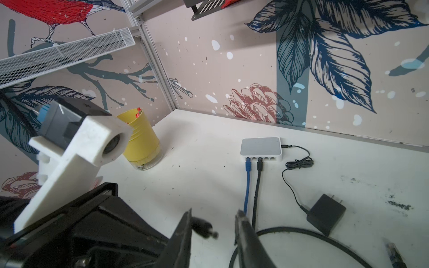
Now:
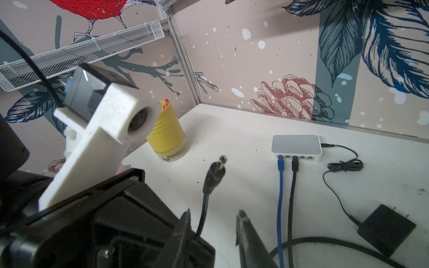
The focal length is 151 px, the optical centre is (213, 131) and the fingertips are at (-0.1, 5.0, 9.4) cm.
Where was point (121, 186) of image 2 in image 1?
[95, 201]
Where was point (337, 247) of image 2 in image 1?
[291, 233]
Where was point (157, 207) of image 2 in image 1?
[130, 217]
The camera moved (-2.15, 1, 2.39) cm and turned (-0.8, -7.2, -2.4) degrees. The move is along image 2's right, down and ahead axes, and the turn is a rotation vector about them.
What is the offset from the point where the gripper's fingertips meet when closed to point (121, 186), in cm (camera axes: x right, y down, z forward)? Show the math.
Match in image 1: (95, 201)
Lens distortion: small
With the camera's turn undone = (95, 201) rotated by (0.8, 7.2, 2.4) degrees = (121, 189)
Disparity in y = 189 - 186 = 3 px, too small to triangulate
Estimated depth ≈ 12.7 cm
Right of the camera ≈ -7.8 cm
Down from the camera ≈ 4.3 cm
From the fingertips = (right, down, depth) - fingertips = (-7.8, 4.3, 12.7) - (-0.1, 5.0, 9.4) = (-7.7, -0.7, 3.3) cm
Would closing now pinch that exact spot? no
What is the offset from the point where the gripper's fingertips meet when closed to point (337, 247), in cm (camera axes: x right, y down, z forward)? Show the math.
Match in image 1: (291, 233)
Lens distortion: small
With the camera's turn undone = (291, 233) rotated by (0.8, 7.2, 2.4) degrees = (311, 241)
Disparity in x = 311 - 337 = -26 px
Pixels from centre = 311 - 213 = 98 px
Depth = (focal length × move right - pixels from centre × move ahead) / disparity = (151 × (-2.15) - 98 × 2.39) / (-26) = (-324.65 - 234.22) / (-26) = -558.87 / (-26) = 21.5 cm
Right of the camera ≈ 17.6 cm
Down from the camera ≈ 15.5 cm
From the fingertips = (right, down, depth) - fingertips = (17.6, 15.5, 21.5) - (-0.1, 5.0, 9.4) = (17.7, 10.5, 12.1) cm
Would closing now pinch that exact spot? no
